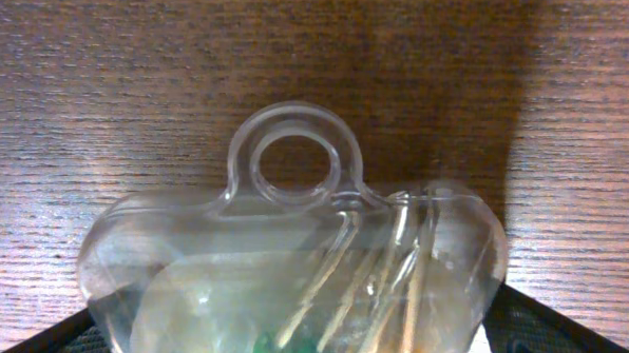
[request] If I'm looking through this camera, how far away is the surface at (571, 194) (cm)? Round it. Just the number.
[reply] 8
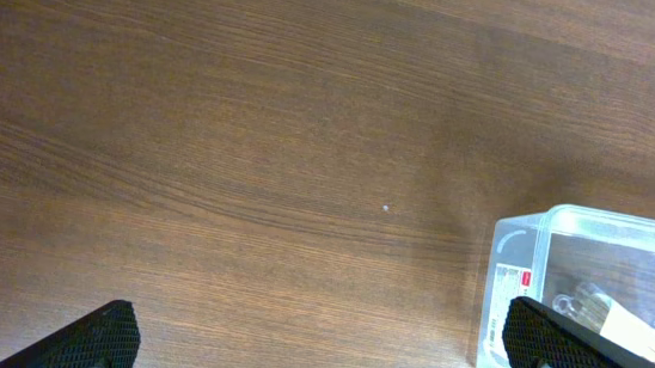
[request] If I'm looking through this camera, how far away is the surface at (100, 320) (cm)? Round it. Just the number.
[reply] 8
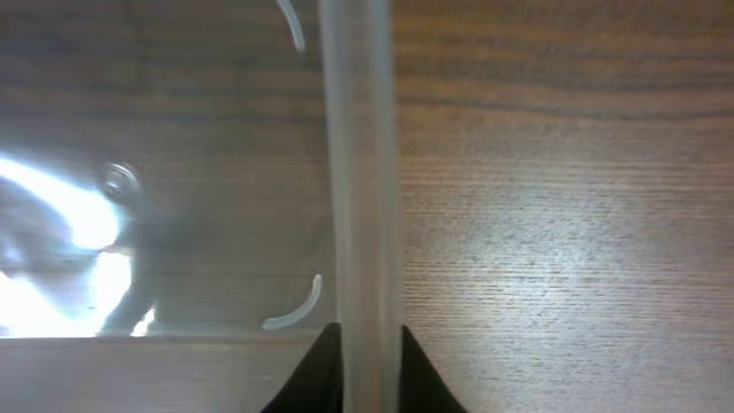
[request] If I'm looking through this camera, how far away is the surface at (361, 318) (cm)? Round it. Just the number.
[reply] 18
